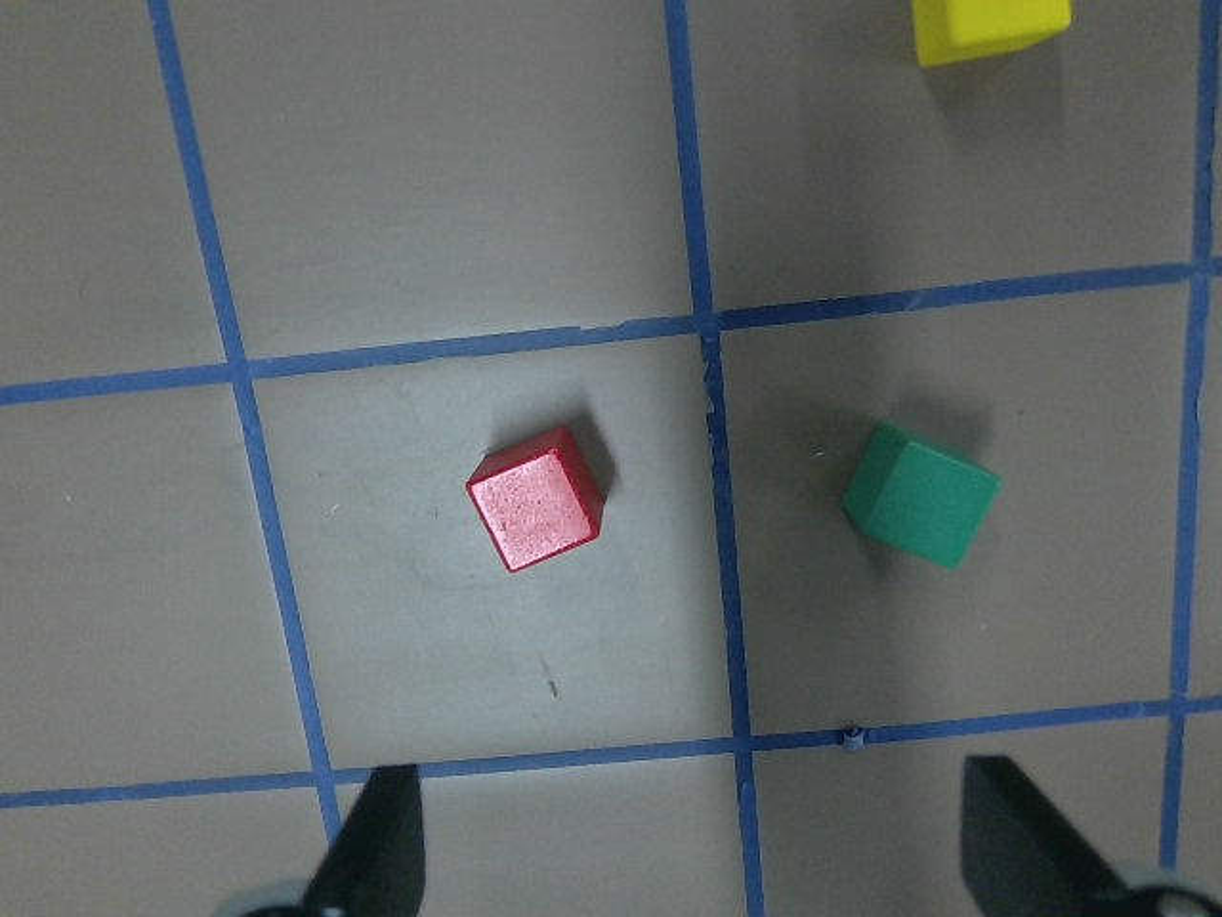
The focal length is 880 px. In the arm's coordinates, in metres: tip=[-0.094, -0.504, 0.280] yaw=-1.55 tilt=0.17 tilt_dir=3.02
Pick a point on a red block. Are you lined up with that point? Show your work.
Red block: pixel (537, 495)
Going straight down, the gripper lands at: (654, 415)
Gap right in the picture ≈ -0.056 m
Gap up in the picture ≈ -0.028 m
Picture right, in the arm's axes = (cos(yaw), sin(yaw)) = (cos(-1.55), sin(-1.55)) = (0.021, -1.000)
Picture up, in the arm's axes = (-sin(yaw), cos(yaw)) = (1.000, 0.021)
Move = gap right × picture right + gap up × picture up = -0.056 × (0.021, -1.000) + (-0.028) × (1.000, 0.021) = (-0.029, 0.055) m
Target = tip + move = (-0.094, -0.504) + (-0.029, 0.055) = (-0.123, -0.449) m
Length of the move = √((-0.029)² + 0.055²) = 0.062 m
Lined up (within 0.02 m)? 0.062 ≥ 0.02, so no
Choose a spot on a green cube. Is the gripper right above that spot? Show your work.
Green cube: pixel (919, 497)
Going straight down, the gripper lands at: (654, 415)
Gap right in the picture ≈ 0.125 m
Gap up in the picture ≈ -0.031 m
Picture right, in the arm's axes = (cos(yaw), sin(yaw)) = (cos(-1.55), sin(-1.55)) = (0.021, -1.000)
Picture up, in the arm's axes = (-sin(yaw), cos(yaw)) = (1.000, 0.021)
Move = gap right × picture right + gap up × picture up = 0.125 × (0.021, -1.000) + (-0.031) × (1.000, 0.021) = (-0.028, -0.126) m
Target = tip + move = (-0.094, -0.504) + (-0.028, -0.126) = (-0.122, -0.630) m
Length of the move = √((-0.028)² + (-0.126)²) = 0.129 m
Lined up (within 0.02 m)? 0.129 ≥ 0.02, so no
